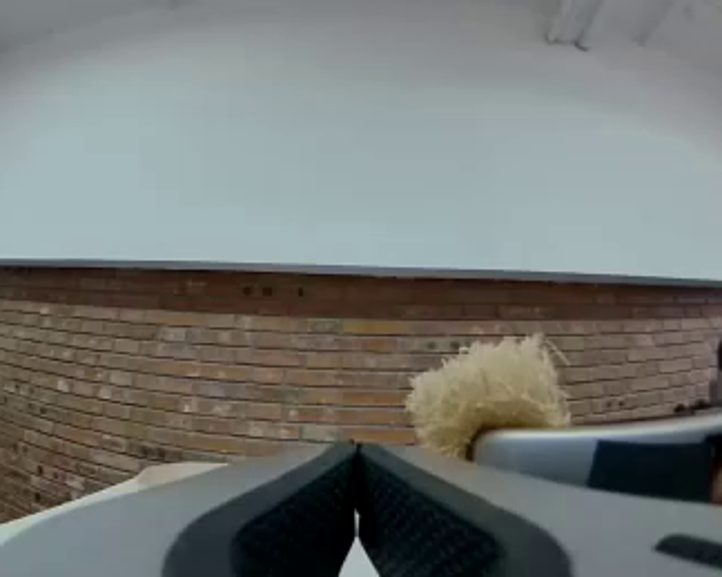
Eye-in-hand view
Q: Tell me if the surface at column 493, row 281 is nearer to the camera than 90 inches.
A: yep
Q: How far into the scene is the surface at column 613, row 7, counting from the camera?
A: about 55.3 inches
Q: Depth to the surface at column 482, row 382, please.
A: about 4.4 inches
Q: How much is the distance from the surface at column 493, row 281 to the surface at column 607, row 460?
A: about 47.3 inches
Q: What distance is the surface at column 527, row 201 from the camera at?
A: about 45.2 inches
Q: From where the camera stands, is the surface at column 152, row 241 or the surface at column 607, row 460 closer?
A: the surface at column 607, row 460
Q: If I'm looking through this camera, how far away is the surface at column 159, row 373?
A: about 41.7 inches
